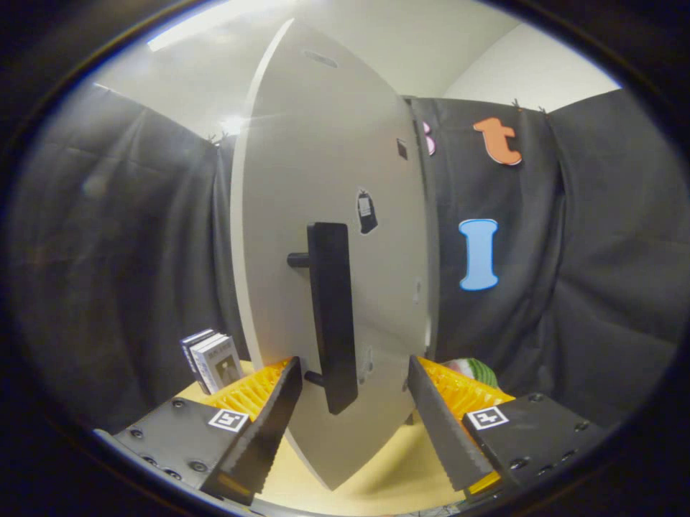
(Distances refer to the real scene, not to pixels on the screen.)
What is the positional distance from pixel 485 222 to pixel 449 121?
469 mm

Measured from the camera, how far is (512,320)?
71.8 cm

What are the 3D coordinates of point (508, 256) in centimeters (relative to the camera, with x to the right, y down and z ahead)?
(58.2, -1.4, 69.9)

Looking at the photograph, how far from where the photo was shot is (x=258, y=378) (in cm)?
10.7

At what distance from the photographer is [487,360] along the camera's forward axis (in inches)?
30.52

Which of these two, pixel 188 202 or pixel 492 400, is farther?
pixel 188 202

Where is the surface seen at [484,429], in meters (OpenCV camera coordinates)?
(0.047, 0.068, 0.049)

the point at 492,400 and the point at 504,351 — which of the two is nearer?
the point at 492,400

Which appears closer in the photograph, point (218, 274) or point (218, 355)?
point (218, 355)

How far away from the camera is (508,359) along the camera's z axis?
746 millimetres

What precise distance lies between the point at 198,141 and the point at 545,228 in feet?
5.01

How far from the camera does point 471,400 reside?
0.08m

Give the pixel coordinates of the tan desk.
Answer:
[391,474]

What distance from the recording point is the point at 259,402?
85 mm

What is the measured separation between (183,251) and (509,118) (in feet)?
4.74

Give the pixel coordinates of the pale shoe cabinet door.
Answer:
[326, 179]

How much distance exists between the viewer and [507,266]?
2.313 ft

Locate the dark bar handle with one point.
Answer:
(332,316)

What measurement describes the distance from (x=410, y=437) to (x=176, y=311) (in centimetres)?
92.7

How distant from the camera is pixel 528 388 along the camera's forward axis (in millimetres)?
706
